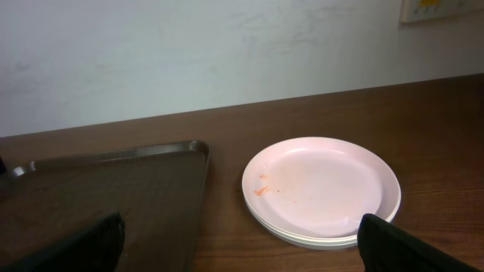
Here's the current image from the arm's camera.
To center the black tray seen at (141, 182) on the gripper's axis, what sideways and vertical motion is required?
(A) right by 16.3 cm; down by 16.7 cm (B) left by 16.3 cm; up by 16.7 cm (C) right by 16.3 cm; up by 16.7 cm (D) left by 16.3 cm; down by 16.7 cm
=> (D)
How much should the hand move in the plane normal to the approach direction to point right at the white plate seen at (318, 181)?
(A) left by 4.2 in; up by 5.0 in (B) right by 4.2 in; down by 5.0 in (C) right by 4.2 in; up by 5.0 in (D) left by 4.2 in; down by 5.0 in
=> (B)
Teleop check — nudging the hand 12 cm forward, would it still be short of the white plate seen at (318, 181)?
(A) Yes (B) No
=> (A)
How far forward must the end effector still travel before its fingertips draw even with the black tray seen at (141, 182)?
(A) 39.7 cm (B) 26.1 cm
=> (B)
